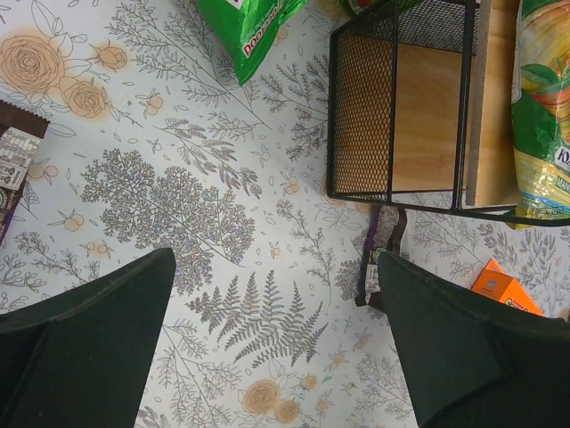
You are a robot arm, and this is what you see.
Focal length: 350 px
What's the horizontal offset of the orange box located at x=493, y=284 from the tool tip in this view? Measure in cm. Digits only. Count left as positive.
Answer:
-28.1
How far does the hand have to reach forward to get level with the orange box located at x=493, y=284? Measure in cm. Digits only.
Answer:
14.0
Ignoring left-right and up-down, how far ahead of the fingers along the gripper's axis is the green chips bag located at x=246, y=24? Measure in cm. Digits only.
Answer:
18.7
gripper has to go left to reach the green chips bag located at x=246, y=24? True or false?
Answer:
True.
